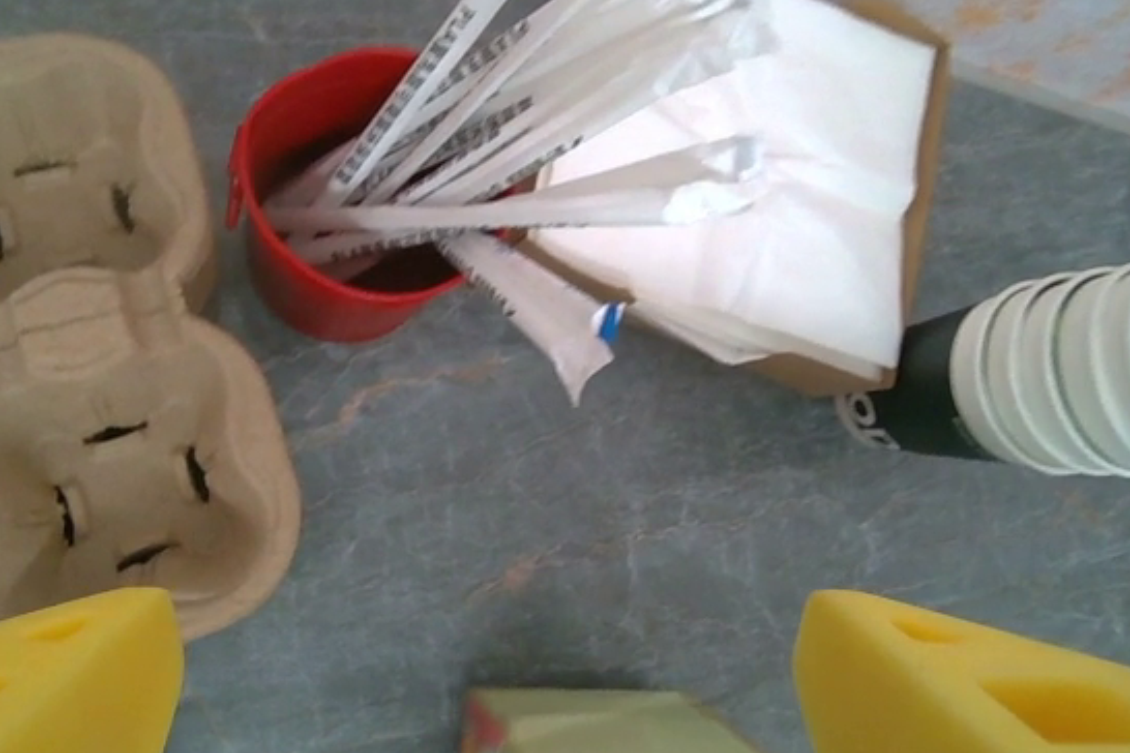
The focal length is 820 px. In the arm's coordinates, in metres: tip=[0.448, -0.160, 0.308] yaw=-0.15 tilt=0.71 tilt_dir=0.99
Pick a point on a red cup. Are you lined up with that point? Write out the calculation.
Red cup: at (328, 102)
Spot straight below the gripper: (305, 531)
Gap right in the image ≈ 0.007 m
Gap up in the image ≈ 0.157 m
Image right, in the arm's axes = (cos(yaw), sin(yaw)) = (cos(-0.15), sin(-0.15)) = (0.989, -0.149)
Image up, in the arm's axes = (-sin(yaw), cos(yaw)) = (0.149, 0.989)
Move = gap right × image right + gap up × image up = 0.007 × (0.989, -0.149) + 0.157 × (0.149, 0.989) = (0.030, 0.154) m
Target = tip + move = (0.448, -0.160) + (0.030, 0.154) = (0.478, -0.006) m
Length of the move = √(0.030² + 0.154²) = 0.157 m
Lined up (within 0.02 m)? 0.157 ≥ 0.02, so no
